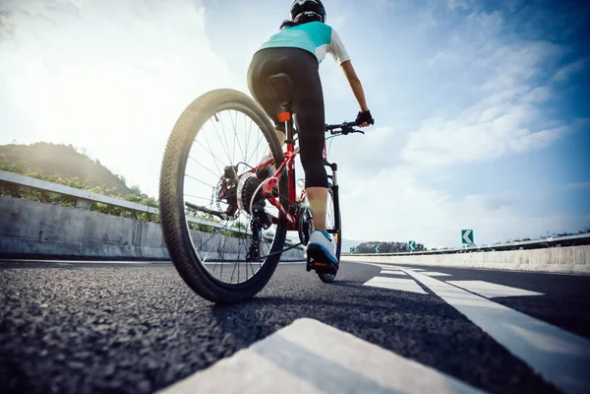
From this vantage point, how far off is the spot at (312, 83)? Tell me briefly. That's 1.35 m.
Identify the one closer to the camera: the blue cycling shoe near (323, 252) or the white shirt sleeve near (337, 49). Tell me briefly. That would be the blue cycling shoe.
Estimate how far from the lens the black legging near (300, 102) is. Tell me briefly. Around 1.35 m.
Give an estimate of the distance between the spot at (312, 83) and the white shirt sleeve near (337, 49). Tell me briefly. The distance is about 0.31 m.
